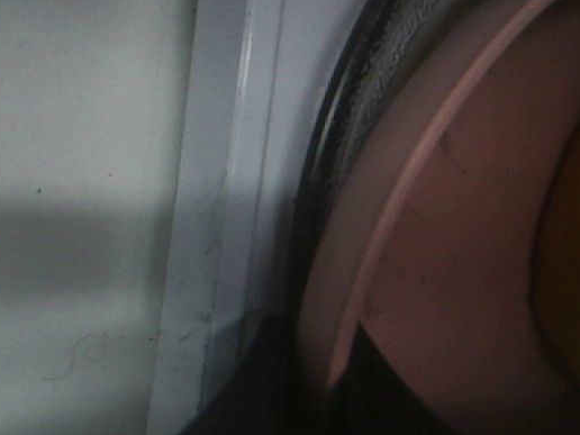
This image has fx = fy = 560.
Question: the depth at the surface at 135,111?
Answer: 6.2 inches

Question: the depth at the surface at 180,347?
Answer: 5.3 inches

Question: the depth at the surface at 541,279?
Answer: 6.1 inches

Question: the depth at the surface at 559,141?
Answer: 5.9 inches

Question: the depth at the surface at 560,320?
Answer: 5.9 inches

